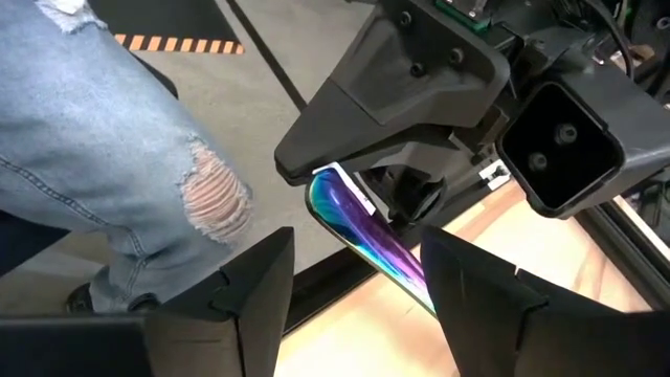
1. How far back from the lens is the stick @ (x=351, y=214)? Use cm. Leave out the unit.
10.5
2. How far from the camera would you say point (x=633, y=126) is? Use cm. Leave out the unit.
12.1
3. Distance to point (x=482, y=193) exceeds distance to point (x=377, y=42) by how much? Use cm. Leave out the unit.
15.2
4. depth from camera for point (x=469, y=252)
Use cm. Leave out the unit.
8.3
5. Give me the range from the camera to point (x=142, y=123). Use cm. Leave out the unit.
34.0
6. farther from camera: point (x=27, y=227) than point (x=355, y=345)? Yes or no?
yes
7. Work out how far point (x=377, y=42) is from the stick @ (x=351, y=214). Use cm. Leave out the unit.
6.3
